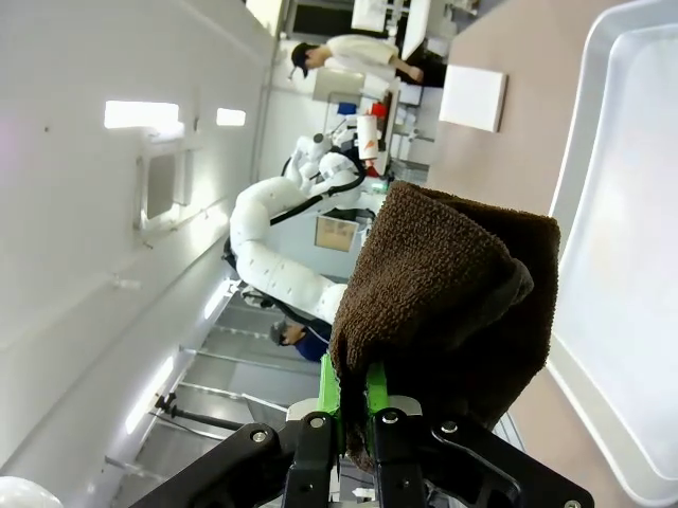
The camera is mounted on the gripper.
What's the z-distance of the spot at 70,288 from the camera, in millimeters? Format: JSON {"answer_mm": 1932}
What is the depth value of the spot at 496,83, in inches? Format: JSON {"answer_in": 22.7}
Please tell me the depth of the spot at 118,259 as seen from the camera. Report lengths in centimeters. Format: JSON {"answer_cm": 246.0}
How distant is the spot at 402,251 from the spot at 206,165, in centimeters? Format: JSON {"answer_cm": 405.0}
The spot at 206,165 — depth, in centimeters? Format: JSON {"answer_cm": 378.8}
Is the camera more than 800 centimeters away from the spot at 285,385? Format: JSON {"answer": false}
